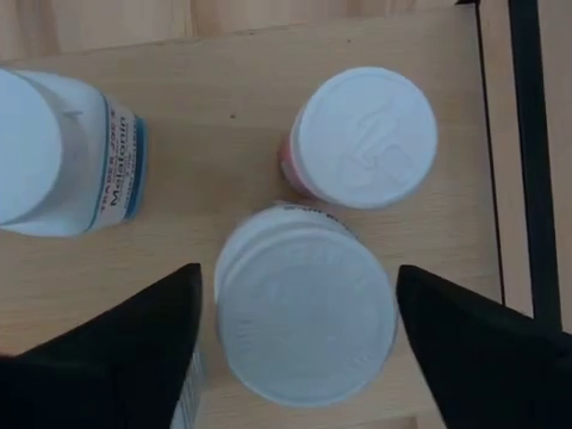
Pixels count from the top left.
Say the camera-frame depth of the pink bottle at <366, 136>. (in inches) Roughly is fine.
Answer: 4 in
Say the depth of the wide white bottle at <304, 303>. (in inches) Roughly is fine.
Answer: 4 in
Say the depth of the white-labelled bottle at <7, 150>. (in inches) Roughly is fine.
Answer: 4 in
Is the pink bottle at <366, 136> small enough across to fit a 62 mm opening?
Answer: yes
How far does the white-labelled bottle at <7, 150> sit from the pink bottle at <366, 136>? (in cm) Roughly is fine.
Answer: 10 cm
